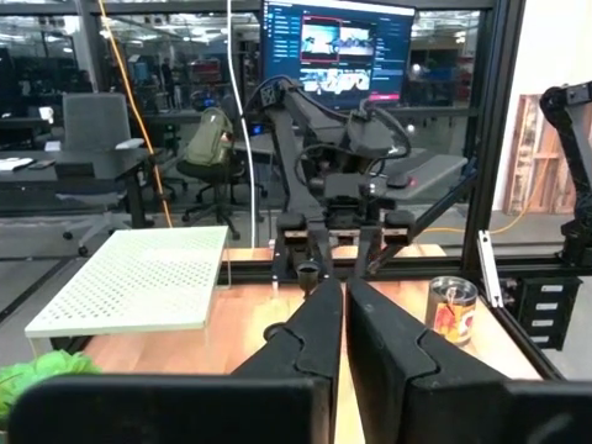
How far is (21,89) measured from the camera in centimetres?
345.7

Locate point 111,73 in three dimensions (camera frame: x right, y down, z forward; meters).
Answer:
(-1.565, -1.261, 3.411)

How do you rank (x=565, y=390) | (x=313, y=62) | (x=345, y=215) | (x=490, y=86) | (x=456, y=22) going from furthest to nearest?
1. (x=456, y=22)
2. (x=313, y=62)
3. (x=490, y=86)
4. (x=345, y=215)
5. (x=565, y=390)

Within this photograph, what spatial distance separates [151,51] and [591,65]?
140.04 inches

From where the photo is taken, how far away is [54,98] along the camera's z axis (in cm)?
349.7

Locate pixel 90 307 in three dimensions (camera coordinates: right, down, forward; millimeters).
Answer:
(-270, 113, 525)

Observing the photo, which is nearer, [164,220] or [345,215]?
[345,215]

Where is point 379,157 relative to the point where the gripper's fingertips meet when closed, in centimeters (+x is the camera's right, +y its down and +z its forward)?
(10.0, -10.8, 43.0)

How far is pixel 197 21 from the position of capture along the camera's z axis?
11.118 feet

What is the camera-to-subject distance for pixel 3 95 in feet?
11.308

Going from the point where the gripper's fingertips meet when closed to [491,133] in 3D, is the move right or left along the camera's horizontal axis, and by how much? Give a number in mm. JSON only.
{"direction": "right", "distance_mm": 344}

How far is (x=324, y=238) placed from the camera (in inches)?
21.26

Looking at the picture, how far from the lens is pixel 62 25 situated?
3.363m

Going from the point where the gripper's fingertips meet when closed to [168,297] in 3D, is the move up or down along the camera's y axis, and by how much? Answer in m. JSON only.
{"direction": "down", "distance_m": 0.083}

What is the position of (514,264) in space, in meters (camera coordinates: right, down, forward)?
(0.476, 0.093, 0.854)

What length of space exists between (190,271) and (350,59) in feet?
3.567

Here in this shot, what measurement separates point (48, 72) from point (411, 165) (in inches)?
134.48

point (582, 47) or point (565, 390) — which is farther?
point (582, 47)

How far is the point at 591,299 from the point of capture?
2.213m

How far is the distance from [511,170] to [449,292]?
10.482 ft

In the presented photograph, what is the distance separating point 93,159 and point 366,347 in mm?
2381

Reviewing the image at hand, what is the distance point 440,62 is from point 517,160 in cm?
107.0

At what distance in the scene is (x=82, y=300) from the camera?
54.2 centimetres

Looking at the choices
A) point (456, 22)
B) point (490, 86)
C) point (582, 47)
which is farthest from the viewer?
point (456, 22)

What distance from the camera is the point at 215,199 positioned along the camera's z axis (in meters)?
3.460

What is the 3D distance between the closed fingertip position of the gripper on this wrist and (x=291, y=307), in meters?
0.663

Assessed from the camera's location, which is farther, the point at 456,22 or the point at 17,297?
the point at 456,22
